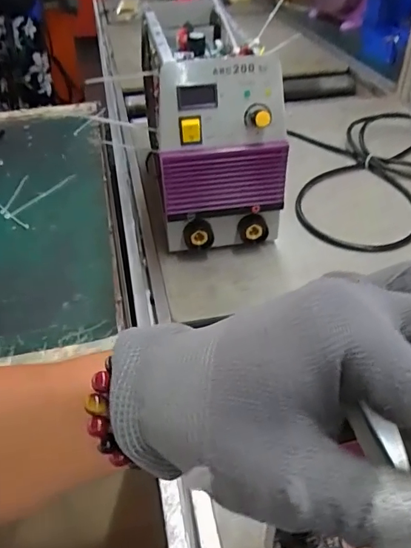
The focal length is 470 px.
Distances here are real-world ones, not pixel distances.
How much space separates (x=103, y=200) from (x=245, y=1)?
1.407 m

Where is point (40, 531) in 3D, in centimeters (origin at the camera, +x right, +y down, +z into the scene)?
(-20.3, 31.7, 58.4)

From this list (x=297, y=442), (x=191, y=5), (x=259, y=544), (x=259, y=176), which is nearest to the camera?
(x=297, y=442)

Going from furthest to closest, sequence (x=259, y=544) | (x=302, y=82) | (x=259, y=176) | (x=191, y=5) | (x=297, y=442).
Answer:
(x=302, y=82) → (x=191, y=5) → (x=259, y=176) → (x=259, y=544) → (x=297, y=442)

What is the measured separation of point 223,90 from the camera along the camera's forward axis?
20.19 inches

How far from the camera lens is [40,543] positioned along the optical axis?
1.966ft

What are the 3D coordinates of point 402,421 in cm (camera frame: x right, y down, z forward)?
(5.7, 4.2, 13.7)

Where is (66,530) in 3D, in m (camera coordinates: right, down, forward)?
(-0.172, 0.316, 0.586)

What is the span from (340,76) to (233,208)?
0.747 metres

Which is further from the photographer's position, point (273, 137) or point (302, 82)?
point (302, 82)

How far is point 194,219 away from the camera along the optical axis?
586 millimetres

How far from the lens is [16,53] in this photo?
1.897m

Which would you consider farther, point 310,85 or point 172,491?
point 310,85

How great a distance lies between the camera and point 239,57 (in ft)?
1.634

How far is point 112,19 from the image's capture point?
1706 millimetres

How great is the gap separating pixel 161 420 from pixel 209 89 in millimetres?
422

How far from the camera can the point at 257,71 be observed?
20.09 inches

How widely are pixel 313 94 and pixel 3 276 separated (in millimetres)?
879

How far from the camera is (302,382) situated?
14.2cm

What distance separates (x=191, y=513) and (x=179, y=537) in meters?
0.020

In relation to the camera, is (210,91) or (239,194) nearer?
(210,91)

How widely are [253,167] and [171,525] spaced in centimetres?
37.6

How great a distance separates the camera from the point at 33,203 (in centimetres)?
72.6
